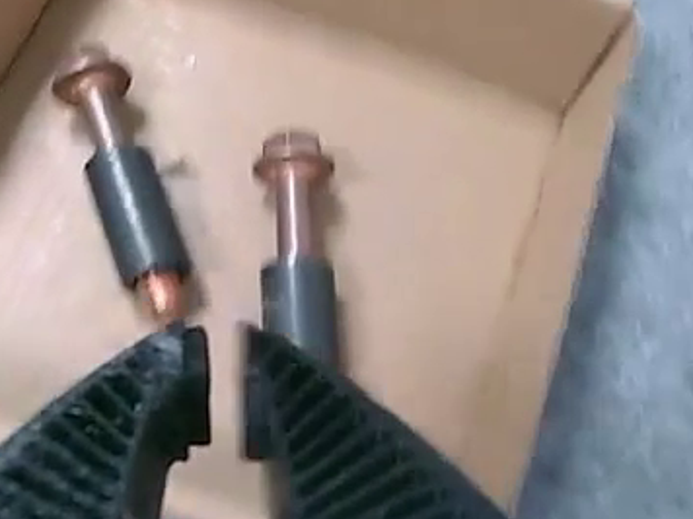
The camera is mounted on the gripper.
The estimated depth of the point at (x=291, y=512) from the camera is 10.1cm.
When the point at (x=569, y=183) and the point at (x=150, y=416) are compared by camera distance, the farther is the point at (x=569, y=183).
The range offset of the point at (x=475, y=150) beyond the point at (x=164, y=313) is 3.5cm.
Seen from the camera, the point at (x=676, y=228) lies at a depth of 23.9cm.
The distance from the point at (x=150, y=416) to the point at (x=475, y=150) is 14.7cm.
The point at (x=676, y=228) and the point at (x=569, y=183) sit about 4.3cm from each other.
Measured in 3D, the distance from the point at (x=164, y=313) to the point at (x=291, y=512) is 10.8cm.
